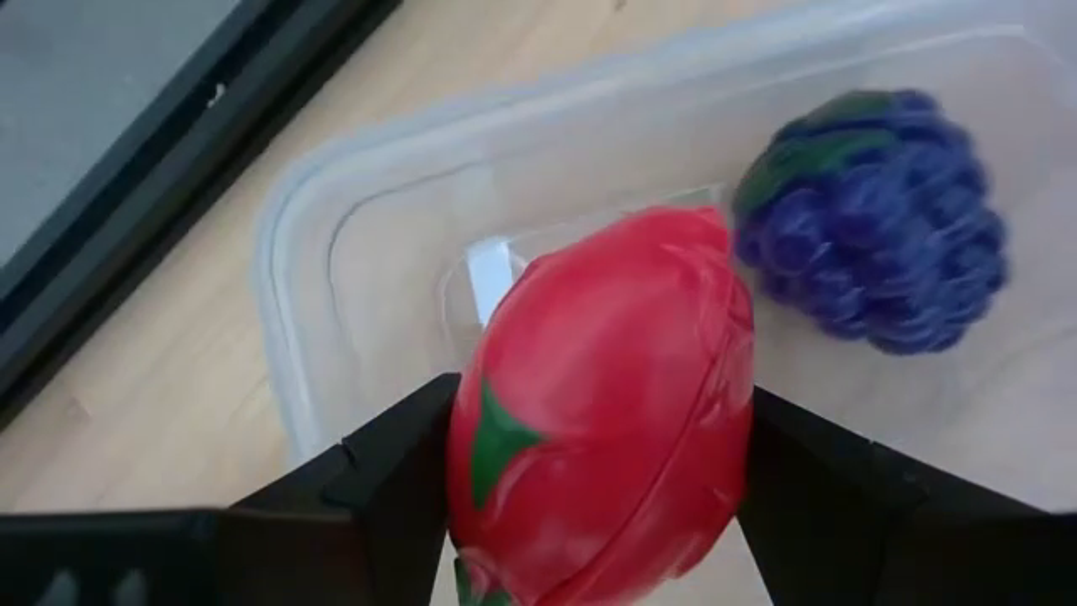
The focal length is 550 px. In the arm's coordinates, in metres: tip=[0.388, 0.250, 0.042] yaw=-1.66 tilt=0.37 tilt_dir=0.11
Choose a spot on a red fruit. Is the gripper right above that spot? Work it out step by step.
Red fruit: pixel (601, 404)
Spot straight below the gripper: (593, 403)
Gap right in the image ~ 0.001 m
Gap up in the image ~ 0.006 m
Image right, in the arm's axes = (cos(yaw), sin(yaw)) = (cos(-1.66), sin(-1.66)) = (-0.089, -0.996)
Image up, in the arm's axes = (-sin(yaw), cos(yaw)) = (0.996, -0.089)
Move = gap right * image right + gap up * image up = 0.001 * (-0.089, -0.996) + 0.006 * (0.996, -0.089) = (0.006, -0.002) m
Goal = tip + move = (0.388, 0.250) + (0.006, -0.002) = (0.394, 0.248) m
Distance to move = sqrt(0.006**2 + (-0.002)**2) = 0.006 m
Lined up (within 0.02 m)? 0.006 < 0.02, so yes
